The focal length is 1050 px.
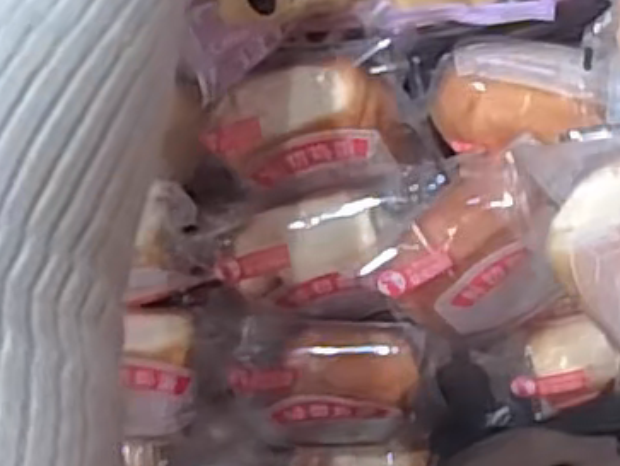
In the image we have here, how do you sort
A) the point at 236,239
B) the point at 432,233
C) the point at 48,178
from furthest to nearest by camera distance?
the point at 236,239
the point at 432,233
the point at 48,178

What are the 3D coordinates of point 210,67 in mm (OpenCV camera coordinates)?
(-48, -80, 523)

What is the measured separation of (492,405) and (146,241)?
8.98 inches

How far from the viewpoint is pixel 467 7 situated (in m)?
0.513

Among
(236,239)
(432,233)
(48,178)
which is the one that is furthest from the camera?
(236,239)

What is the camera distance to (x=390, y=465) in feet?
1.971

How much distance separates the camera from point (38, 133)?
0.356m

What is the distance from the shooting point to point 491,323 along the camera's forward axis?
1.748ft

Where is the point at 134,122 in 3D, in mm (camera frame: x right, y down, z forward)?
(-63, -40, 387)

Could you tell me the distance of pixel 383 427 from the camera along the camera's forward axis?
558mm

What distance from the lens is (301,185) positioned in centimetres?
54.7

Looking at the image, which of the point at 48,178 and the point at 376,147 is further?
the point at 376,147

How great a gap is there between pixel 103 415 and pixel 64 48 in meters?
0.128

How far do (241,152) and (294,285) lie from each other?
0.073 meters

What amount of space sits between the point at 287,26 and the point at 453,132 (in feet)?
0.320

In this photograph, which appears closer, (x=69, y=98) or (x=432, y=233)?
(x=69, y=98)

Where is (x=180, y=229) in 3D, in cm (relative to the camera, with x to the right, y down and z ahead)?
(-6.8, -0.1, 55.7)

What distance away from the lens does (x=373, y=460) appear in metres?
0.608

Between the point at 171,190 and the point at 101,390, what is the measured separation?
0.738 feet

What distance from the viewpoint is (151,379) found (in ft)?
1.895

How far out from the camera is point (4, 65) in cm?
36.4

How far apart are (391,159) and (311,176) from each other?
4.2 cm

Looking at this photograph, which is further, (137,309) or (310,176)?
(137,309)
